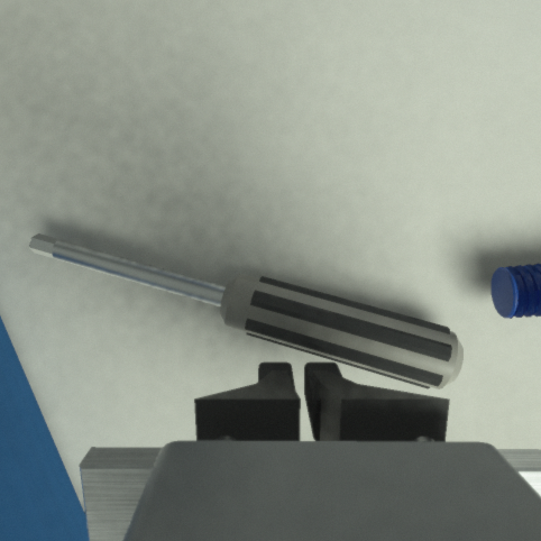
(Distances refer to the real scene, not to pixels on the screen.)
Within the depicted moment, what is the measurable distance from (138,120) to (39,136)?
42mm

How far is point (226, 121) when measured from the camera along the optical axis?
14.3cm

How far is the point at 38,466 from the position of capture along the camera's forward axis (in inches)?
5.48

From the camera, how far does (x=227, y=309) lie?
0.406 ft

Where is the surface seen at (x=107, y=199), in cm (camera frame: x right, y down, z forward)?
(-6.3, -2.7, 14.9)

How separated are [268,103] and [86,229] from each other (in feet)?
0.27

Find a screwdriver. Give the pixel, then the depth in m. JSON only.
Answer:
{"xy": [296, 318], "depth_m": 0.121}

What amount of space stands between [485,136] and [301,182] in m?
0.06

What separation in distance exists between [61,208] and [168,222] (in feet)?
0.15

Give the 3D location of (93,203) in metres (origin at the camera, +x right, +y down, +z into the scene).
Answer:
(-0.069, -0.026, 0.150)

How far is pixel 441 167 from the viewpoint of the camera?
134 millimetres

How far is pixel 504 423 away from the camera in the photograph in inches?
5.18

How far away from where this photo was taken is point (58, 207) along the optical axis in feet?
0.50

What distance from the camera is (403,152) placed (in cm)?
13.6

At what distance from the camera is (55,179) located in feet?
0.50
